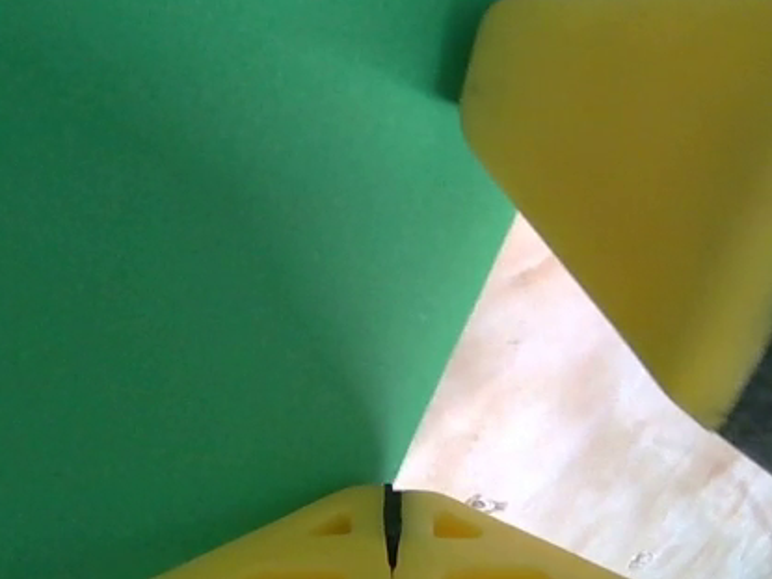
Operator: am i left of the green sheet at <153, 216>
True or false?
Robot: false
Operator: From the hand camera, give the green sheet at <153, 216>'s vertical offset from the gripper centerline. Report lengths in inches. Count up as positive.
Robot: +1.8
